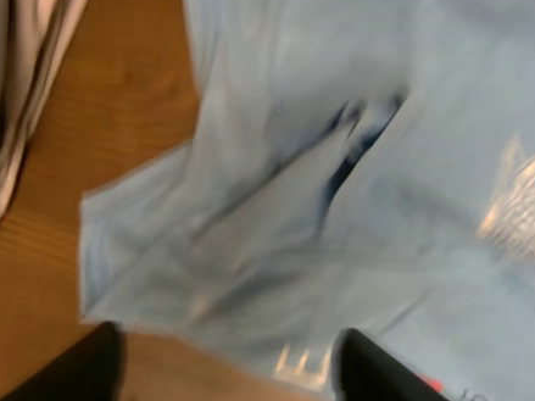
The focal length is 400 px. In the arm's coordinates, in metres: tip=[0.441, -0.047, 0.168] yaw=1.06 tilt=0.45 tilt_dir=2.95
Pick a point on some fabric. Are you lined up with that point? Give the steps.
Fabric: pixel (273, 240)
Going straight down, the gripper lands at: (268, 246)
Error right in the picture ≈ 0.003 m
Error up in the picture ≈ 0.004 m
Picture right, in the arm's axes = (cos(yaw), sin(yaw)) = (cos(1.06), sin(1.06)) = (0.489, 0.872)
Picture up, in the arm's axes = (-sin(yaw), cos(yaw)) = (-0.872, 0.489)
Move = error right * picture right + error up * picture up = 0.003 * (0.489, 0.872) + 0.004 * (-0.872, 0.489) = (-0.002, 0.005) m
Target = tip + move = (0.441, -0.047) + (-0.002, 0.005) = (0.439, -0.042) m
Distance to move = sqrt((-0.002)^2 + 0.005^2) = 0.005 m
Lined up (within 0.02 m)? 0.005 < 0.02, so yes
